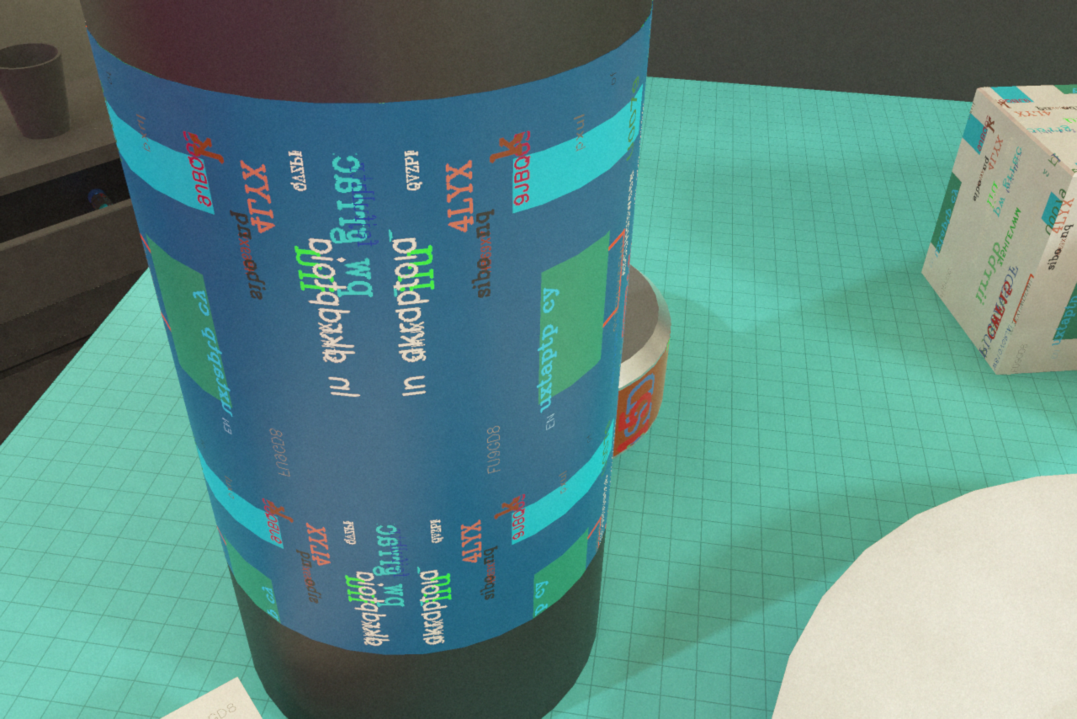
Q1. Tell me how far into the scene pixel column 549, row 378 sits, measured from the camera. Measure in centimeters. No need to be exact.
A1. 17

Q2. Can you measure pixel column 549, row 378 to pixel column 333, row 55? Measure in centimeters. No need to be exact.
A2. 7

Q3. Could you estimate how far pixel column 294, row 545 is from the camera? Measure in centimeters. No need to be exact.
A3. 18

